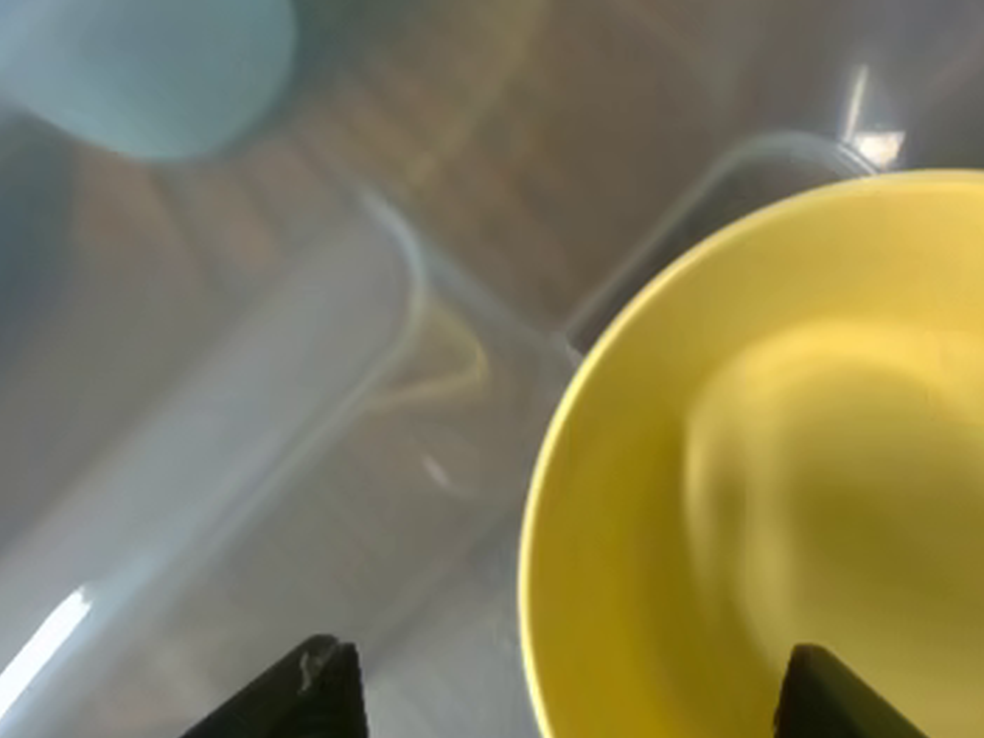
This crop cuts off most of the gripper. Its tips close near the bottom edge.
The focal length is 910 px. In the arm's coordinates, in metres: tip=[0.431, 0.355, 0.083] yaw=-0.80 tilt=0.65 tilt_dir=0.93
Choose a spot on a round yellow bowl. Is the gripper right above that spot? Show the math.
Round yellow bowl: pixel (962, 444)
Where the gripper would land: (591, 674)
Error right in the image ≈ 0.065 m
Error up in the image ≈ 0.038 m
Image right, in the arm's axes = (cos(yaw), sin(yaw)) = (cos(-0.80), sin(-0.80)) = (0.697, -0.717)
Image up, in the arm's axes = (-sin(yaw), cos(yaw)) = (0.717, 0.697)
Move = error right × image right + error up × image up = 0.065 × (0.697, -0.717) + 0.038 × (0.717, 0.697) = (0.073, -0.020) m
Target = tip + move = (0.431, 0.355) + (0.073, -0.020) = (0.504, 0.335) m
Distance to move = √(0.073² + (-0.020)²) = 0.076 m
Lined up (within 0.02 m)? 0.076 ≥ 0.02, so no
